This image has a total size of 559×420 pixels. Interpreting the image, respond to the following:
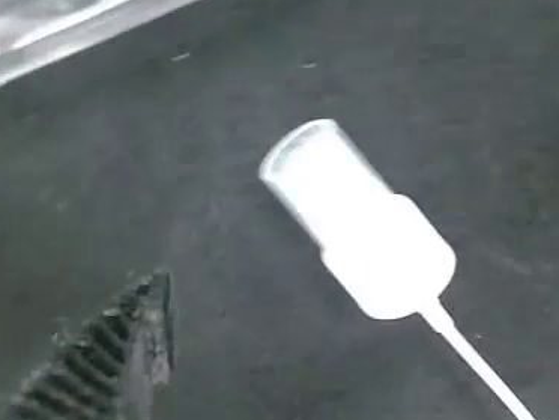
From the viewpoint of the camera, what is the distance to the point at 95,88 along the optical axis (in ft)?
0.45

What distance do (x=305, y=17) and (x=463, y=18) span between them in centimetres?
3.3

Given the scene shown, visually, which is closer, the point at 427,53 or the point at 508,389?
the point at 427,53

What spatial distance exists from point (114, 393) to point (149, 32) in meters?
0.07

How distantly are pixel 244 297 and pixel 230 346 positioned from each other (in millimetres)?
17

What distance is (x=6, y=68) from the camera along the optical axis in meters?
0.13

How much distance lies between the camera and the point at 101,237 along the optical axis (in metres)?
0.15

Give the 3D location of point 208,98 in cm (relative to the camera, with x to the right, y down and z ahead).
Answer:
(-1.5, -2.3, 14.2)

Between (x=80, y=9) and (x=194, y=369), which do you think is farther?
(x=194, y=369)

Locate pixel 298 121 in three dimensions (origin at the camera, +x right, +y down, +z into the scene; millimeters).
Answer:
(4, -19, 147)

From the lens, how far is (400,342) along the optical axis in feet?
0.61

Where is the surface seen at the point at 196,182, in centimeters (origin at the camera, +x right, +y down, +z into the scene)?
(-1.9, -0.6, 15.1)

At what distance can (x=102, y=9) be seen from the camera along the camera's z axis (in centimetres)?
12.8

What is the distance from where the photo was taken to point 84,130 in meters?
0.14

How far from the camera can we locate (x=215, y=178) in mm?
151

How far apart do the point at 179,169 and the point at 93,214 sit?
0.02 metres

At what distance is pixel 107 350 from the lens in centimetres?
10.8

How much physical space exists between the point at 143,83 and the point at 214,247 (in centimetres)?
4.3

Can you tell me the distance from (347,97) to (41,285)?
83mm

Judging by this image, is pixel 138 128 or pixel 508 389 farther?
pixel 508 389

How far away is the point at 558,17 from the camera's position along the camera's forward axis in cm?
14.5
